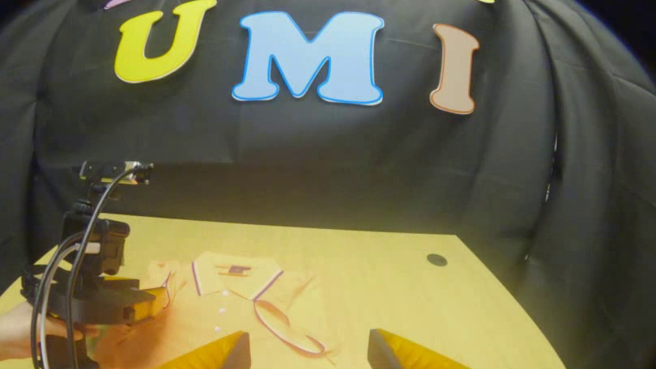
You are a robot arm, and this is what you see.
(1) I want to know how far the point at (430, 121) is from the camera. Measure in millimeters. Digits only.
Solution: 613
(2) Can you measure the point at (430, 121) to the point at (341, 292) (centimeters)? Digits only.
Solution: 50.7
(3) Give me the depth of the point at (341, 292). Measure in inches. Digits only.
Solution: 15.7
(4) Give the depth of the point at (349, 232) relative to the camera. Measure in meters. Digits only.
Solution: 0.629
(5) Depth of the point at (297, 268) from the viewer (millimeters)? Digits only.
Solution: 457
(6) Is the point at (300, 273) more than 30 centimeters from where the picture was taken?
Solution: Yes
